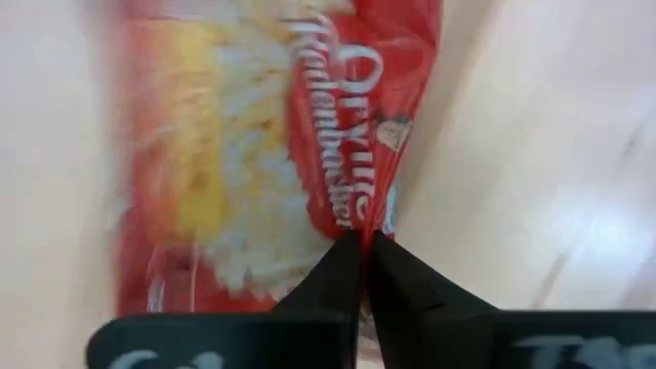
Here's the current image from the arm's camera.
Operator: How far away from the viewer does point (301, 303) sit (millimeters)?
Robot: It's about 61 millimeters away.
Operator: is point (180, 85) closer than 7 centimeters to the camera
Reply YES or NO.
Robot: NO
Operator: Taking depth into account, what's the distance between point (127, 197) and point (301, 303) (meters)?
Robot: About 0.10 meters, straight-line.
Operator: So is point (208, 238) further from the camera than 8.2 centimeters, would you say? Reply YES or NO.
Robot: YES
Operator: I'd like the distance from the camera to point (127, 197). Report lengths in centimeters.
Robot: Point (127, 197) sits about 13 centimeters away.
